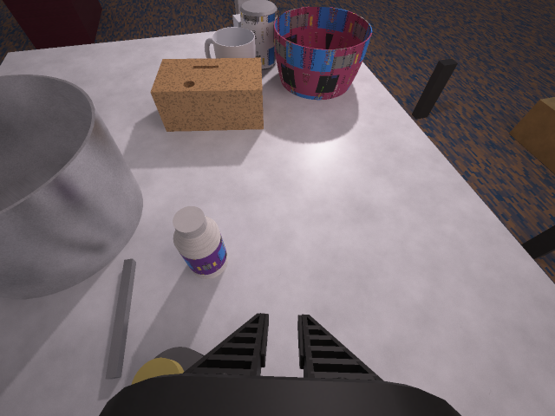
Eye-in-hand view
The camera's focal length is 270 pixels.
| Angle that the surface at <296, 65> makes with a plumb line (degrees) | 5 |
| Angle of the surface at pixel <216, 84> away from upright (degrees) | 90 |
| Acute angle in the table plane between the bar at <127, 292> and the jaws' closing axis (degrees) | 78 |
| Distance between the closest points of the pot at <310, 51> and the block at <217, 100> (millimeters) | 41 |
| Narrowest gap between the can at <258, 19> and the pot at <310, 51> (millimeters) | 11 |
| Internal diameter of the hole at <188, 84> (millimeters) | 18 |
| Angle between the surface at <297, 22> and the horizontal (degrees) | 86 |
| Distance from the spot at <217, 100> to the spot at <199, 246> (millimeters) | 271 |
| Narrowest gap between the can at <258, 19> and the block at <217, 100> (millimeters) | 97 |
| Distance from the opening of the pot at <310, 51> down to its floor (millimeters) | 96 |
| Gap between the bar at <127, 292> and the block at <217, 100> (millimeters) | 249 |
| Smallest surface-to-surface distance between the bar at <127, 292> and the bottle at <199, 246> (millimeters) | 67 |
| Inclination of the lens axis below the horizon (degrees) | 56 |
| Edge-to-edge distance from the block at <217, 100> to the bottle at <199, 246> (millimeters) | 228 |
